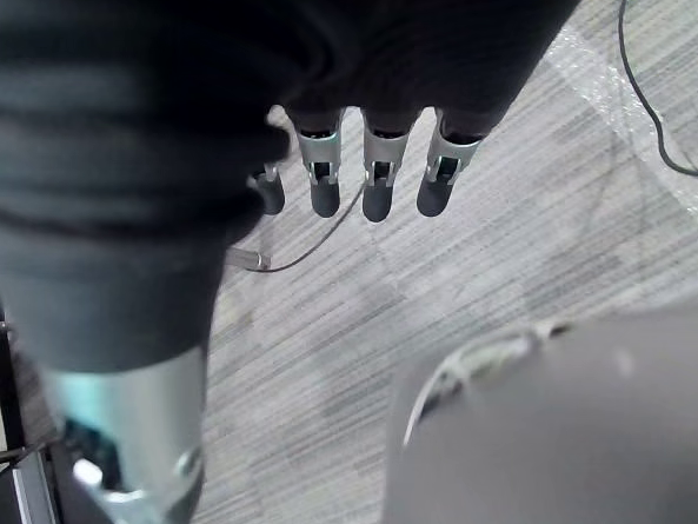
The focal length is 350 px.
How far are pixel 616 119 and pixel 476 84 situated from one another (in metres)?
0.642

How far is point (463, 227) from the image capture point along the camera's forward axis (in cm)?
65.4

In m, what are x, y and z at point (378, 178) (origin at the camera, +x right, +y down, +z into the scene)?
(0.014, -0.039, 0.171)

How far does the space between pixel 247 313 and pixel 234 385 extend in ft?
0.583

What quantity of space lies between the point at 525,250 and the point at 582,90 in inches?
10.52

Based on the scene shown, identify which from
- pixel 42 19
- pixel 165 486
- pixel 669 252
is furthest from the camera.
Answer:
pixel 669 252

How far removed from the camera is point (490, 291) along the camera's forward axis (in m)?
0.629

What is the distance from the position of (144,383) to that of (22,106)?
0.143ft

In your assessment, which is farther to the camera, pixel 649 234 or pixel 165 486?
pixel 649 234

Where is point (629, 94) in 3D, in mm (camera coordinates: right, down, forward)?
(431, -257, 579)

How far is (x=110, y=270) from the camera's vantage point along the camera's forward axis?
4.9cm

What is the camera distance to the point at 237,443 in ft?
2.681

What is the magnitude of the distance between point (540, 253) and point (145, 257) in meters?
0.652

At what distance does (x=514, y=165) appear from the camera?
627 mm

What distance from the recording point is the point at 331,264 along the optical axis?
2.477 feet

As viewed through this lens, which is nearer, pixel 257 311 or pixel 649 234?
pixel 649 234

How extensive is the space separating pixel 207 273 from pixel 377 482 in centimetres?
76.5

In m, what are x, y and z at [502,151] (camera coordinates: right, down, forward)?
(0.262, -0.189, 0.637)

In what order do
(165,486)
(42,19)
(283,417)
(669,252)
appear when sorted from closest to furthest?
1. (42,19)
2. (165,486)
3. (669,252)
4. (283,417)

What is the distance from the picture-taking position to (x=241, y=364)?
82.7 cm

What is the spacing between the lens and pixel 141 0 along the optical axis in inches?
1.60

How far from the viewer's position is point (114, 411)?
2.28 inches

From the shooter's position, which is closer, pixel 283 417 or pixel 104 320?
pixel 104 320
